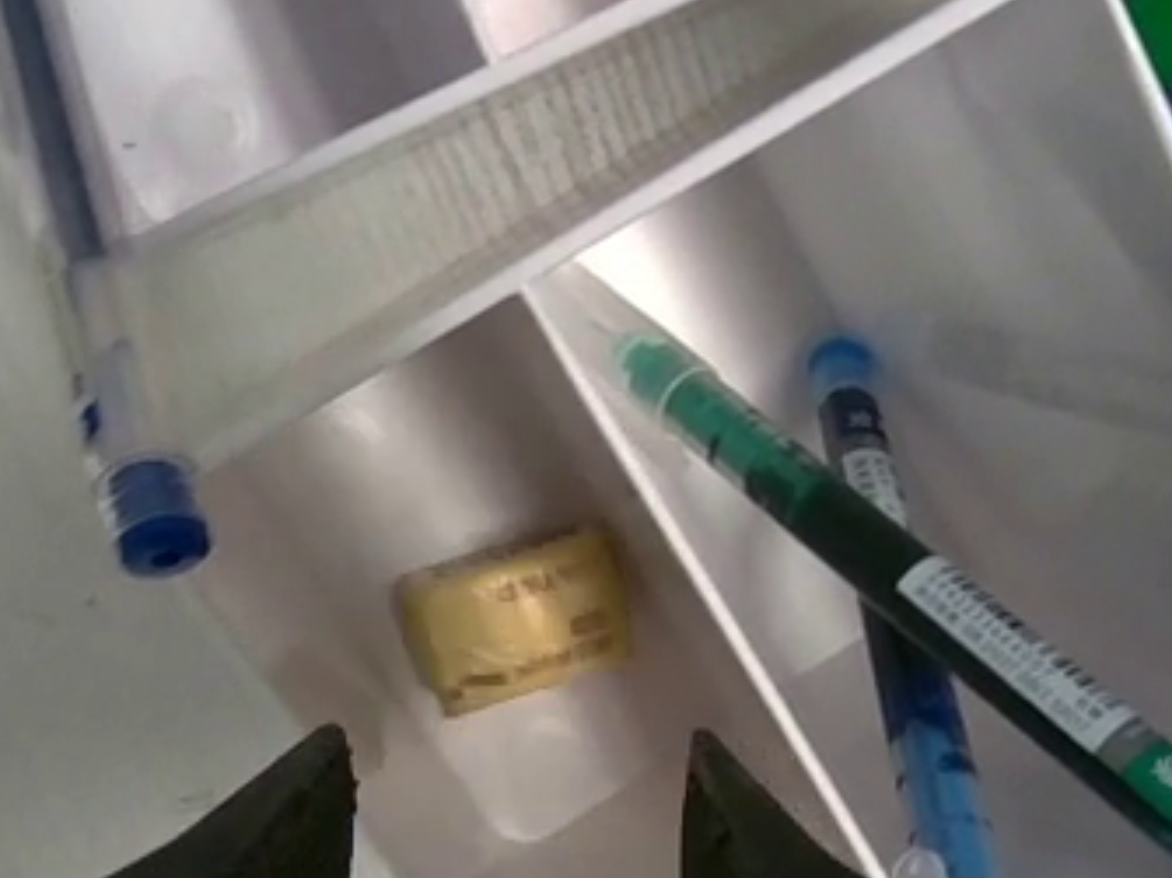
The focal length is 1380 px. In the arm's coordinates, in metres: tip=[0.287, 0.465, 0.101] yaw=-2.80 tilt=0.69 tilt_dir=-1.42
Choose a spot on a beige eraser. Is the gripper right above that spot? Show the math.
Beige eraser: at (512, 620)
Spot straight below the gripper: (463, 625)
Gap right in the picture ≈ 0.008 m
Gap up in the picture ≈ 0.000 m
Picture right, in the arm's axes = (cos(yaw), sin(yaw)) = (cos(-2.80), sin(-2.80)) = (-0.942, -0.335)
Picture up, in the arm's axes = (-sin(yaw), cos(yaw)) = (0.335, -0.942)
Move = gap right × picture right + gap up × picture up = 0.008 × (-0.942, -0.335) + 0.000 × (0.335, -0.942) = (-0.008, -0.003) m
Goal = tip + move = (0.287, 0.465) + (-0.008, -0.003) = (0.279, 0.462) m
Distance to move = √((-0.008)² + (-0.003)²) = 0.009 m
Lined up (within 0.02 m)? 0.009 < 0.02, so yes
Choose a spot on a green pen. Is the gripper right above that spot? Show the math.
Green pen: at (991, 641)
Spot straight below the gripper: (463, 625)
Gap right in the picture ≈ 0.054 m
Gap up in the picture ≈ 0.012 m
Picture right, in the arm's axes = (cos(yaw), sin(yaw)) = (cos(-2.80), sin(-2.80)) = (-0.942, -0.335)
Picture up, in the arm's axes = (-sin(yaw), cos(yaw)) = (0.335, -0.942)
Move = gap right × picture right + gap up × picture up = 0.054 × (-0.942, -0.335) + 0.012 × (0.335, -0.942) = (-0.047, -0.029) m
Goal = tip + move = (0.287, 0.465) + (-0.047, -0.029) = (0.240, 0.436) m
Distance to move = √((-0.047)² + (-0.029)²) = 0.055 m
Lined up (within 0.02 m)? 0.055 ≥ 0.02, so no
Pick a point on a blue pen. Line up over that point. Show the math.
Blue pen: at (904, 676)
Spot straight below the gripper: (463, 625)
Gap right in the picture ≈ 0.050 m
Gap up in the picture ≈ 0.004 m
Picture right, in the arm's axes = (cos(yaw), sin(yaw)) = (cos(-2.80), sin(-2.80)) = (-0.942, -0.335)
Picture up, in the arm's axes = (-sin(yaw), cos(yaw)) = (0.335, -0.942)
Move = gap right × picture right + gap up × picture up = 0.050 × (-0.942, -0.335) + 0.004 × (0.335, -0.942) = (-0.046, -0.021) m
Goal = tip + move = (0.287, 0.465) + (-0.046, -0.021) = (0.241, 0.444) m
Distance to move = √((-0.046)² + (-0.021)²) = 0.051 m
Lined up before the move (within 0.02 m)? 0.051 ≥ 0.02, so no
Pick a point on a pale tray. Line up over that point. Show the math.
Pale tray: at (680, 61)
Spot straight below the gripper: (463, 625)
Gap right in the picture ≈ 0.013 m
Gap up in the picture ≈ 0.070 m
Picture right, in the arm's axes = (cos(yaw), sin(yaw)) = (cos(-2.80), sin(-2.80)) = (-0.942, -0.335)
Picture up, in the arm's axes = (-sin(yaw), cos(yaw)) = (0.335, -0.942)
Move = gap right × picture right + gap up × picture up = 0.013 × (-0.942, -0.335) + 0.070 × (0.335, -0.942) = (0.011, -0.070) m
Goal = tip + move = (0.287, 0.465) + (0.011, -0.070) = (0.298, 0.395) m
Distance to move = √(0.011² + (-0.070)²) = 0.071 m
Lined up before the move (within 0.02 m)? 0.071 ≥ 0.02, so no
